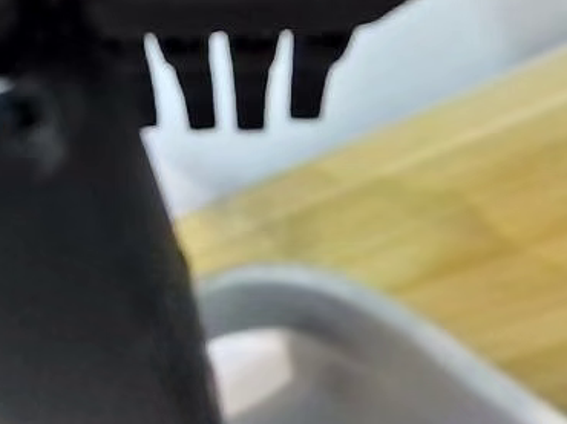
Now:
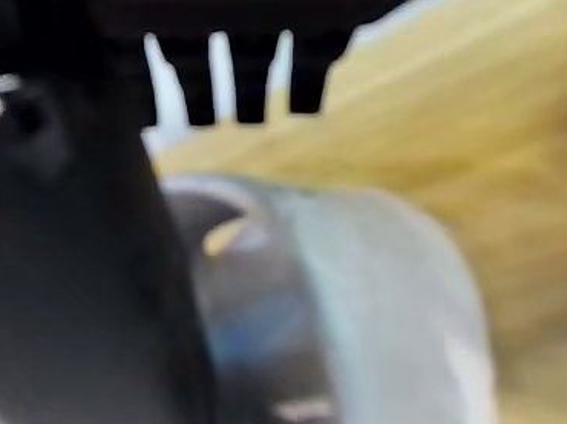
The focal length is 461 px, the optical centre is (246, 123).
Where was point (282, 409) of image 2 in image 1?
out of view
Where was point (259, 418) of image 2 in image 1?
out of view
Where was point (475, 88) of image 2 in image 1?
out of view
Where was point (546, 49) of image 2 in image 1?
out of view
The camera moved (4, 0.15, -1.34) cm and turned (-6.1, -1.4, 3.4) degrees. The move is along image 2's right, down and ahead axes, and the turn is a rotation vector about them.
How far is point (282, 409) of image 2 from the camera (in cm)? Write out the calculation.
Same point in image 1: out of view, so can't triangulate
Depth by eye ~ 10.5 cm
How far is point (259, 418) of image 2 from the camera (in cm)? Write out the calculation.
Same point in image 1: out of view, so can't triangulate
Depth by eye ~ 10.4 cm
